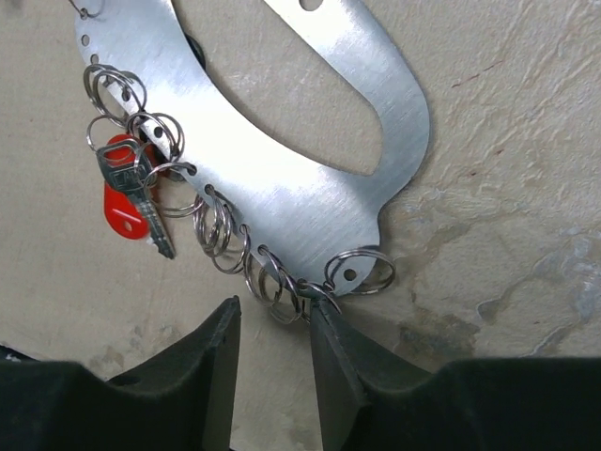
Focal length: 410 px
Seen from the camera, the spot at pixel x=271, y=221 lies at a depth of 14.8 cm.
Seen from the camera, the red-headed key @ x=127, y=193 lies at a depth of 16.3 cm.
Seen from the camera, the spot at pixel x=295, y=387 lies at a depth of 16.9 cm.
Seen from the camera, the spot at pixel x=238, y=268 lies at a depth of 16.2 cm.
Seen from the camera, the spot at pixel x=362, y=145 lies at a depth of 13.3 cm.
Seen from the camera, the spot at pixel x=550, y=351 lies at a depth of 12.9 cm.
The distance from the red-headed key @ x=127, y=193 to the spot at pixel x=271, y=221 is 6.3 cm.
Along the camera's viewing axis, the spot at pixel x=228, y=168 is 14.9 cm out.
